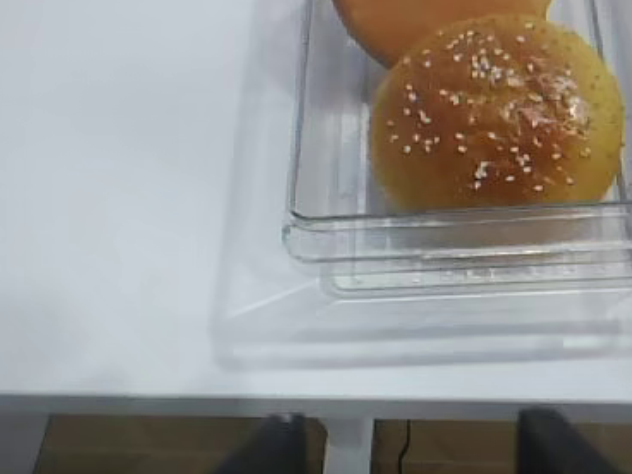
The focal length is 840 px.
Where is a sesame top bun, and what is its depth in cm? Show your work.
Position in the image: (498, 114)
Endpoints: (372, 115), (623, 107)
Apparent size = sqrt((623 - 372)^2 + (115 - 107)^2) = 251 px
True size ≈ 9.0 cm
Depth = focal length * true size / apparent size = 840 * 9.0 / 251 = 30.1 cm
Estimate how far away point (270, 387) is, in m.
0.295
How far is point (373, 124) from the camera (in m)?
0.312
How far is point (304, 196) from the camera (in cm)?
28.0
